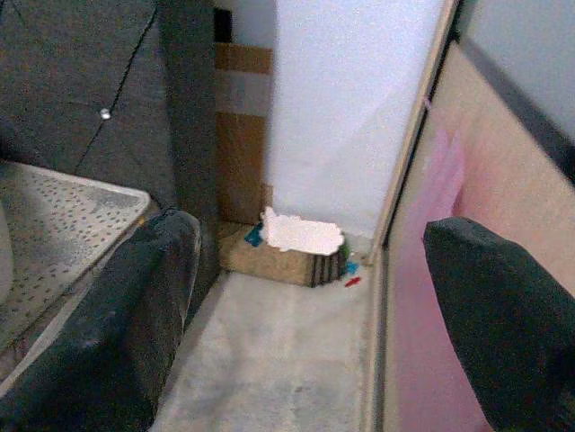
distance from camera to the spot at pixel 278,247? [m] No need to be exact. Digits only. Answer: 1.08
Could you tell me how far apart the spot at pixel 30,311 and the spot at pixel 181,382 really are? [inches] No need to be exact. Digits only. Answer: 17
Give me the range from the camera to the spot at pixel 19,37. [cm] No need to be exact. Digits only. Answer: 60
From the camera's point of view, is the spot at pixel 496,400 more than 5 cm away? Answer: yes
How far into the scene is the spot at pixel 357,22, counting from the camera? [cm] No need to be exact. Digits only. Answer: 85
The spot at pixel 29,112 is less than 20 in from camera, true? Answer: no
